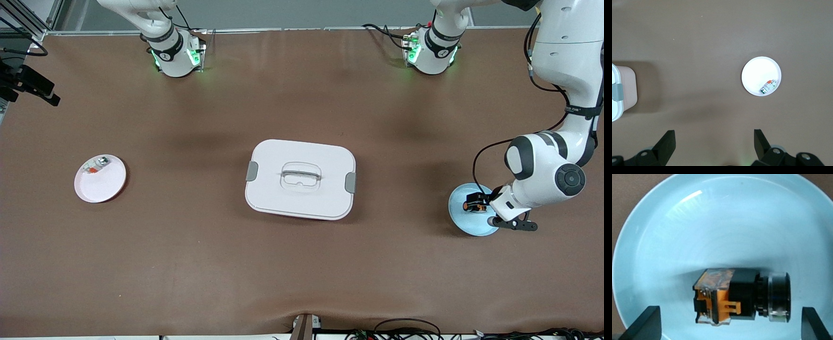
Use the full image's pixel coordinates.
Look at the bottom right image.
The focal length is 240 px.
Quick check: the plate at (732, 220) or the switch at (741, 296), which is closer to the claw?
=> The switch.
